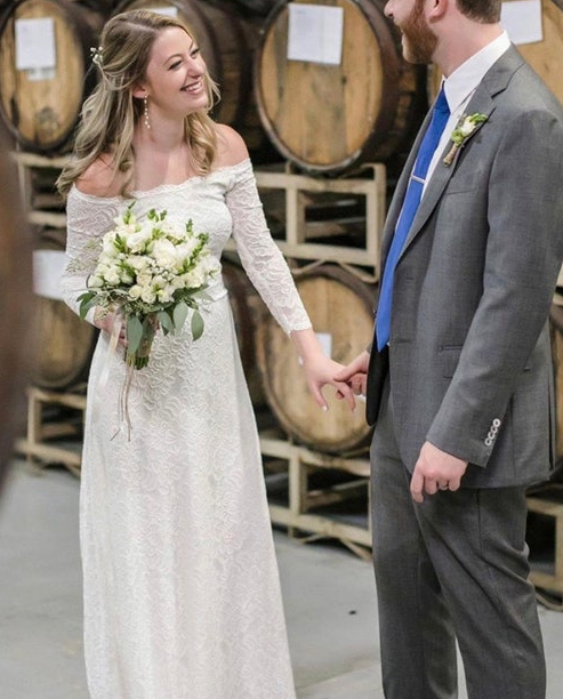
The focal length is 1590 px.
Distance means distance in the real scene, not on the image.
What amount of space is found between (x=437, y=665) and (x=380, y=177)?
2.46m

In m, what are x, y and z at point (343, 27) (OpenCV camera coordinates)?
(0.22, -1.14, 5.62)

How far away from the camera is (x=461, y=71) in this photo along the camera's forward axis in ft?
11.1

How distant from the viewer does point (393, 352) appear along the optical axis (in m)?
3.49

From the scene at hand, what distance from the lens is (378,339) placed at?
3599 millimetres

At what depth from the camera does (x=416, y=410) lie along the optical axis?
343cm

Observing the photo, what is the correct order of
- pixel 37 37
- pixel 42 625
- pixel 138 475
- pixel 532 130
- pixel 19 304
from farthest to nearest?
pixel 37 37, pixel 42 625, pixel 138 475, pixel 532 130, pixel 19 304

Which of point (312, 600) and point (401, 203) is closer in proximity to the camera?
point (401, 203)

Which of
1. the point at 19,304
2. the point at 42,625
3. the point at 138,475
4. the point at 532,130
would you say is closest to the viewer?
the point at 19,304

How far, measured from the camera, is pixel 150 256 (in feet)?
12.4

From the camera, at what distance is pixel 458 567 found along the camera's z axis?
11.2 feet

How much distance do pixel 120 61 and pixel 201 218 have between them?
0.45 meters

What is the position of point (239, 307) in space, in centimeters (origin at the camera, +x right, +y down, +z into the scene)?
(-17, -16, 627)

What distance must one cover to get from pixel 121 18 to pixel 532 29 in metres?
1.59

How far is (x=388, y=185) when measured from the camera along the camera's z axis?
6.22 metres

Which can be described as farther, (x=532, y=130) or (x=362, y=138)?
(x=362, y=138)

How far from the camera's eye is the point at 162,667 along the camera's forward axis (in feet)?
13.0

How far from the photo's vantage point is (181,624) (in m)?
3.98

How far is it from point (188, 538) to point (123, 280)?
2.23ft

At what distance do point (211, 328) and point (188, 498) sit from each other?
43cm

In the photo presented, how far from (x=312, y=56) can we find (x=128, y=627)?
2533mm

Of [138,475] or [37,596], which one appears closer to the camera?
[138,475]

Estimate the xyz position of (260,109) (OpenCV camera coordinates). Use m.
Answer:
(-0.08, -0.91, 5.97)
